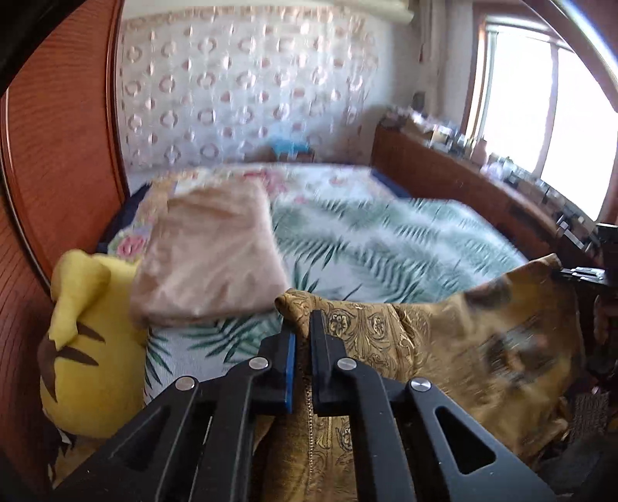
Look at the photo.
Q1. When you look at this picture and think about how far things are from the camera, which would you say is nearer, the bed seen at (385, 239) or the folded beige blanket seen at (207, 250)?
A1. the folded beige blanket

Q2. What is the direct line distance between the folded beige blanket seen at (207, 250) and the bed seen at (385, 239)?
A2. 24.1 cm

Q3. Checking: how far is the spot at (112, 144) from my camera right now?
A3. 70.7 cm

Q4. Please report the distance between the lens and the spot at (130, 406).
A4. 23.3 cm

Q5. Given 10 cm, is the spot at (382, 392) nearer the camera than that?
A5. yes

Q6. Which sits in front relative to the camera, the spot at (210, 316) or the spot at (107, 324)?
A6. the spot at (210, 316)

